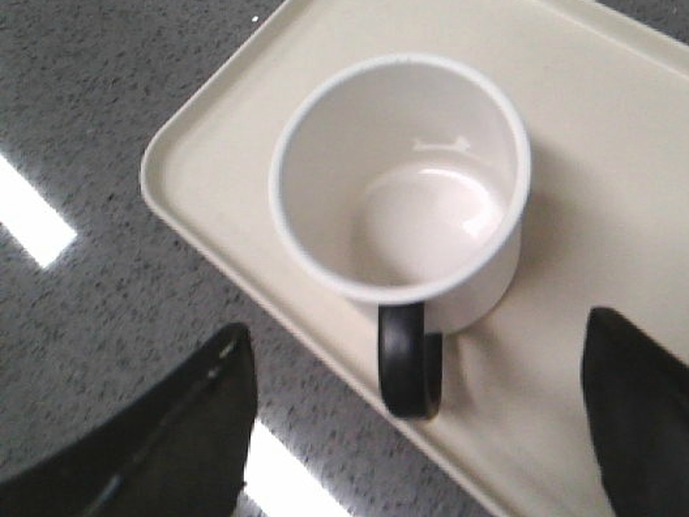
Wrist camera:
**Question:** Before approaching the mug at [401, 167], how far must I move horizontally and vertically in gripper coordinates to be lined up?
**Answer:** 1.1 centimetres to the left / 3.2 centimetres down

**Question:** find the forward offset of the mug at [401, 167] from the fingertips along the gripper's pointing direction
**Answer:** 20.5 centimetres

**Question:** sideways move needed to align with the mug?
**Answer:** 1.1 centimetres to the left

